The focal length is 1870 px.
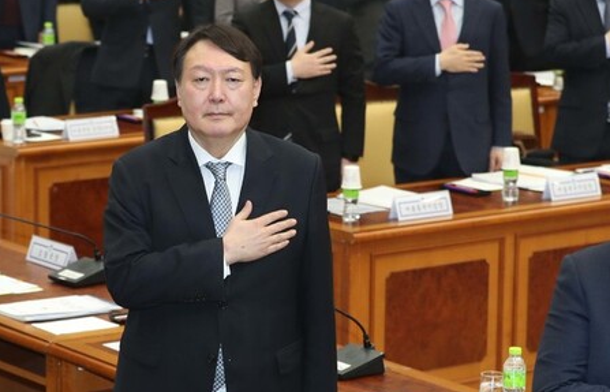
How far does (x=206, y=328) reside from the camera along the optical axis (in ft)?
11.3

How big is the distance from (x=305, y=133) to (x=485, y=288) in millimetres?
901

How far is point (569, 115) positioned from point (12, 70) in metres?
3.01

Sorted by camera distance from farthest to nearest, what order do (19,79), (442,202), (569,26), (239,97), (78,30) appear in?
(78,30), (19,79), (569,26), (442,202), (239,97)

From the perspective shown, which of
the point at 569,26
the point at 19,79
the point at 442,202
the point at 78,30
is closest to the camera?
the point at 442,202

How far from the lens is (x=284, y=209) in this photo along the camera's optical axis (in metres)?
3.49

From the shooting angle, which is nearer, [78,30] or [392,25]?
[392,25]

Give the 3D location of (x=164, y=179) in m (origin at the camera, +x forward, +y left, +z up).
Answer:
(3.49, 0.26, 0.03)

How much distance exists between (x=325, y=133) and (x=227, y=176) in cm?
301

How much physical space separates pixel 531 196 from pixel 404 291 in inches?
27.7

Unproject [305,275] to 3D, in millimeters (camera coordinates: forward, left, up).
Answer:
(3522, 0, -149)

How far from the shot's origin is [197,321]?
136 inches

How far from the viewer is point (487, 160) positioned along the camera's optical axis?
669 cm

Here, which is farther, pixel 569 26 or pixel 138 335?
pixel 569 26

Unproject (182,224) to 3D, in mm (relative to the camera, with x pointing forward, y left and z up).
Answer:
(3479, 228, -53)

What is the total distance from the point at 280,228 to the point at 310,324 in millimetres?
224

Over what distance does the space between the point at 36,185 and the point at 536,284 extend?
194cm

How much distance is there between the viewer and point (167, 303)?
11.3 feet

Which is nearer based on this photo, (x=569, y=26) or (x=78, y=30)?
(x=569, y=26)

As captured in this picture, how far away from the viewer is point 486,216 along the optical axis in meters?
5.91

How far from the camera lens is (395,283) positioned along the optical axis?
18.9ft

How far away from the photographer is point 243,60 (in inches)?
136

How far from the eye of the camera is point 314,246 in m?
3.52
